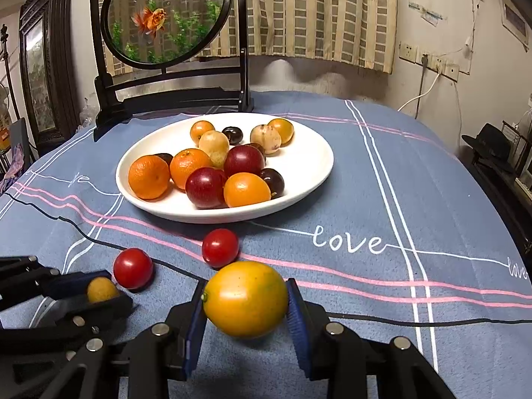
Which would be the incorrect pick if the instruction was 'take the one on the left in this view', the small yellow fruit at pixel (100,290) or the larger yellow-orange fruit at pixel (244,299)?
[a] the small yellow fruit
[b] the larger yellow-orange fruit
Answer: b
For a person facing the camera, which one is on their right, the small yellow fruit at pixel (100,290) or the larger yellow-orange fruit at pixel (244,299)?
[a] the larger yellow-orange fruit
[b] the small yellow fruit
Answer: b
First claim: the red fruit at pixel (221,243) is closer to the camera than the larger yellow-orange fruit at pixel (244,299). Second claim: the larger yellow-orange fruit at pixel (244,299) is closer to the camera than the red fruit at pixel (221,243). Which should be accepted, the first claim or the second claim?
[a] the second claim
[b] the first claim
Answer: a
